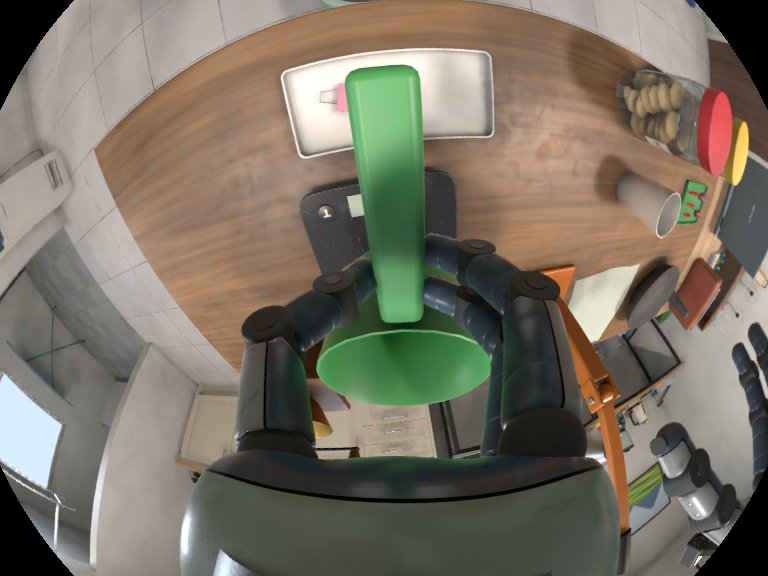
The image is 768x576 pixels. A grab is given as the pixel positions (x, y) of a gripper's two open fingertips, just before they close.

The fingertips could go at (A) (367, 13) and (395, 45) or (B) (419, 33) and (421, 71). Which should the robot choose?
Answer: B

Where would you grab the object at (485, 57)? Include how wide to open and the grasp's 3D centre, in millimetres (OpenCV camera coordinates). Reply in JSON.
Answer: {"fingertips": [[385, 41], [389, 66]], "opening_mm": 27, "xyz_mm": [3, -215, 165]}

